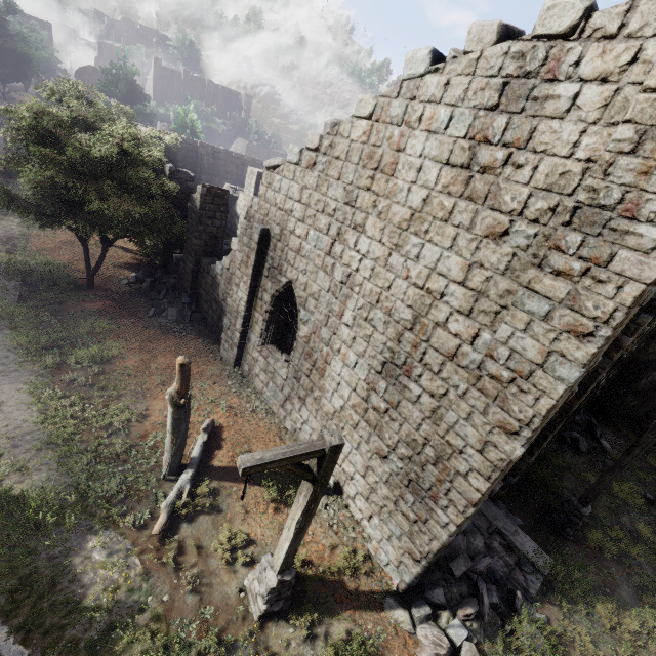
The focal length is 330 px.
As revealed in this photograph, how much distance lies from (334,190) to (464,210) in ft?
12.4

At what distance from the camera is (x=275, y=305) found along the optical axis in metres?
11.8

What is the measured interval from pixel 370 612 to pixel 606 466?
14.9 meters

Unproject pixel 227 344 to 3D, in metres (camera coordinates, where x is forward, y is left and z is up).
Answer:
(13.80, 4.25, -0.71)

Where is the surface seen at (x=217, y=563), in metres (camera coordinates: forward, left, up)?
(7.29, 2.45, -5.22)

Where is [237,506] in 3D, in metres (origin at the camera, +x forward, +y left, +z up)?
(8.48, 2.35, -4.63)

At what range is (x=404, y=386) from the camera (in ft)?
24.9

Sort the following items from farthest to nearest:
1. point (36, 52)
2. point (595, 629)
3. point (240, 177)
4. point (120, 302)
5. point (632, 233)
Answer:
1. point (36, 52)
2. point (240, 177)
3. point (120, 302)
4. point (595, 629)
5. point (632, 233)

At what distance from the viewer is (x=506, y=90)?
5.41 metres

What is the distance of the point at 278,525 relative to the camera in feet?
27.5

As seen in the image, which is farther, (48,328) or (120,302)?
(120,302)

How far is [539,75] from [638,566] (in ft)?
47.5

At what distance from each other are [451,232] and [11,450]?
11.6 meters

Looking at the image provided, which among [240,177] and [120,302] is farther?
[240,177]

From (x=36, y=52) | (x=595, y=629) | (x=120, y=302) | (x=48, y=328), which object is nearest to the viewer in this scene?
(x=595, y=629)

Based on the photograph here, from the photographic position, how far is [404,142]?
698cm

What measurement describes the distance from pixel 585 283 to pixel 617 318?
607 millimetres

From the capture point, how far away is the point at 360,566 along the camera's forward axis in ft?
26.3

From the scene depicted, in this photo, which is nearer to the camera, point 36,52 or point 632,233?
point 632,233

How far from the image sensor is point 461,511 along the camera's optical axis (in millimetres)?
6438

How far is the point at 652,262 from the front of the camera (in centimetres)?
412

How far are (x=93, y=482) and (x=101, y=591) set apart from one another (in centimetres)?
265

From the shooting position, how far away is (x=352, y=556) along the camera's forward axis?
809 centimetres
